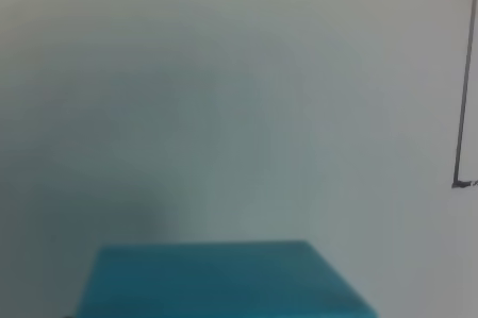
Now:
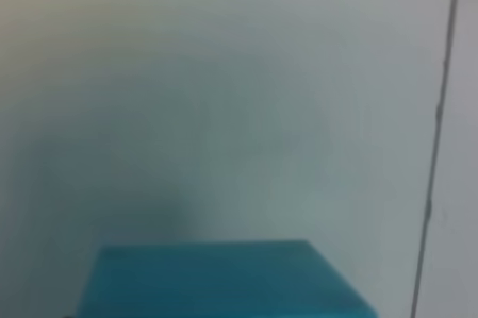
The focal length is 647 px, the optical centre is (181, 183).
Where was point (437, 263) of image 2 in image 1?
out of view
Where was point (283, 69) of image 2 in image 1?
out of view
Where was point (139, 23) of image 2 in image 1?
out of view
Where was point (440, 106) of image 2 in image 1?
out of view
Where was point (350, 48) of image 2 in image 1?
out of view
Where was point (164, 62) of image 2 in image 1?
out of view
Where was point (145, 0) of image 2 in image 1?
out of view
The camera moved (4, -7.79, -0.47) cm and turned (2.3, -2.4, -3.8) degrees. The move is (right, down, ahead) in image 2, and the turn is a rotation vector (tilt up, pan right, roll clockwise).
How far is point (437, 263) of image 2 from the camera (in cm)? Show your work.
Same point in image 1: out of view, so can't triangulate
Depth by eye ≈ 26.8 cm
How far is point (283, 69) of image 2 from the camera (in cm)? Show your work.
Same point in image 1: out of view, so can't triangulate
Depth by eye ≈ 22.1 cm
